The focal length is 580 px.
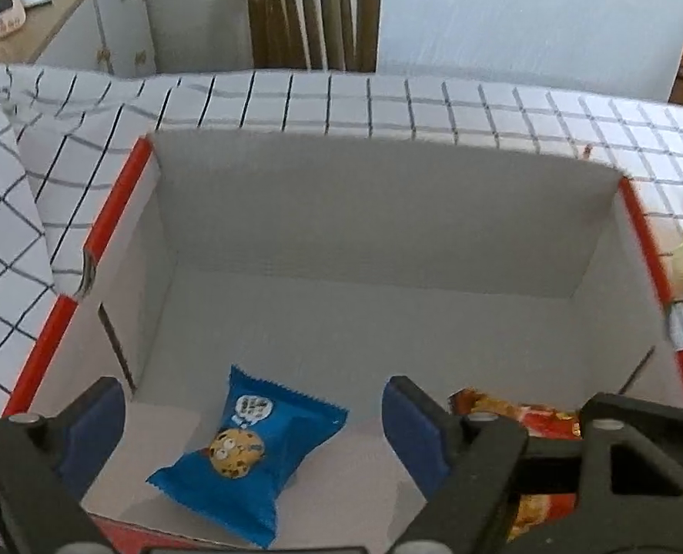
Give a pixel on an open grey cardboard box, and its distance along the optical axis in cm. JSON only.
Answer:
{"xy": [361, 231], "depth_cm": 34.9}

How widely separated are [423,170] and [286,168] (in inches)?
3.05

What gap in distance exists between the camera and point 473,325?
358 mm

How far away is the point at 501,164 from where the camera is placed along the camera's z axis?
0.31m

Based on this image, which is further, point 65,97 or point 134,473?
point 65,97

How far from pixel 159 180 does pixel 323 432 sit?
0.546 ft

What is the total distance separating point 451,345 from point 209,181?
176 millimetres

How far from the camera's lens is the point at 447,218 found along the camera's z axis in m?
0.34

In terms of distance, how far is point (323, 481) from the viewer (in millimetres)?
287

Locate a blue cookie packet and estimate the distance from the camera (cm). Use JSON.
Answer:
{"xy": [254, 461], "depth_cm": 25.0}

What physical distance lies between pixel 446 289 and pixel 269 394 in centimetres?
14.8

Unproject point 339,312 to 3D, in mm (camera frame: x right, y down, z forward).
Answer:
(-1, 22, 360)

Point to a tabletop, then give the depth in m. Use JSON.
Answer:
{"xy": [492, 106], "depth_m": 0.534}

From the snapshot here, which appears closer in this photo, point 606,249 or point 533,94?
point 606,249

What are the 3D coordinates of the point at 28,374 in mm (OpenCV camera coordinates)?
(-118, 39, 196)

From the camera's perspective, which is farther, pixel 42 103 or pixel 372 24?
pixel 372 24

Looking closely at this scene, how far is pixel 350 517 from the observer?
0.28 metres

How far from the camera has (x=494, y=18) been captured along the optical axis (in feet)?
3.73

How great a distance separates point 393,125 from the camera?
1.650 ft

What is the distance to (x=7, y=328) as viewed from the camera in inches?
13.07
